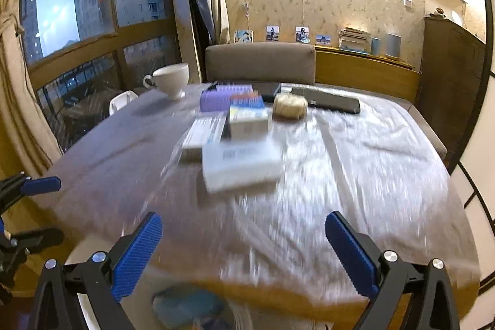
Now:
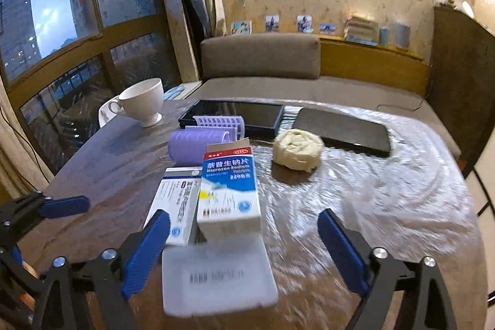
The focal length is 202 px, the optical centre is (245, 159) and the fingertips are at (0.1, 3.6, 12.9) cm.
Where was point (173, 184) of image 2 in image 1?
[205, 119]
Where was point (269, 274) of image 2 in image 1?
[276, 152]
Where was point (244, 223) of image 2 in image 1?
[259, 125]
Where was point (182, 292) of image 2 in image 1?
[218, 162]
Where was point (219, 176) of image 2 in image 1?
[242, 105]
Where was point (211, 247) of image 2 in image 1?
[237, 140]
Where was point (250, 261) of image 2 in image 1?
[263, 145]
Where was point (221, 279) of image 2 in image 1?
[244, 155]
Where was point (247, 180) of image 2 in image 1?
[259, 106]
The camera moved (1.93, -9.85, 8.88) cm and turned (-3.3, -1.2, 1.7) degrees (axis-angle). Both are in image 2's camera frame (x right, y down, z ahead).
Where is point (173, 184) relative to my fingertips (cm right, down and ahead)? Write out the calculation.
Same point in image 1: (205, 119)
Lens distortion: small
Corrected for the turn = (205, 119) rotated by (3.3, 1.2, -1.7) degrees = (208, 108)
Parallax in y = 108 - 184 = -76 px
Pixels from centre = 108 - 159 = -51 px
Depth = (focal length * move down - pixels from centre * move ahead) / parallax = (202 * (-9.85) - (-51) * 8.88) / (-76) = (-1989.7 - (-452.88)) / (-76) = -1536.82 / (-76) = 20.2 cm
Right of the camera ≈ -7.7 cm
Down from the camera ≈ 2.6 cm
From the fingertips = (right, down, depth) - fingertips = (-7.7, 2.6, 20.2) - (0.1, 3.6, 12.9) = (-7.8, -1.0, 7.3) cm
Would closing now pinch that exact spot? no
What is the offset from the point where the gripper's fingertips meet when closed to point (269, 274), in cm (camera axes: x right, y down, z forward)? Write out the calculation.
Same point in image 1: (276, 152)
Lens distortion: too large to triangulate
Estimated depth ≈ 11.8 cm
Right of the camera ≈ 1.6 cm
Down from the camera ≈ 7.6 cm
From the fingertips = (right, down, depth) - fingertips = (1.6, 7.6, 11.8) - (0.1, 3.6, 12.9) = (1.5, 4.0, -1.1) cm
Would closing now pinch that exact spot? no
